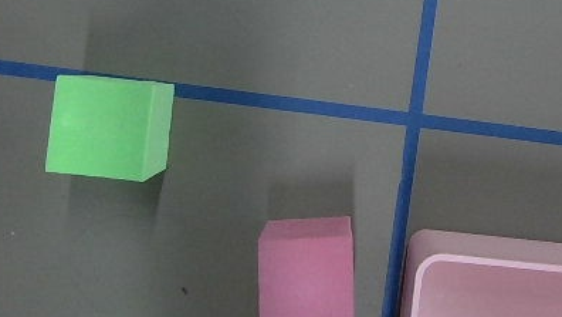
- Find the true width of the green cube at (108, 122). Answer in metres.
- 0.075 metres
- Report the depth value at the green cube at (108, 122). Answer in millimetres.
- 406 millimetres
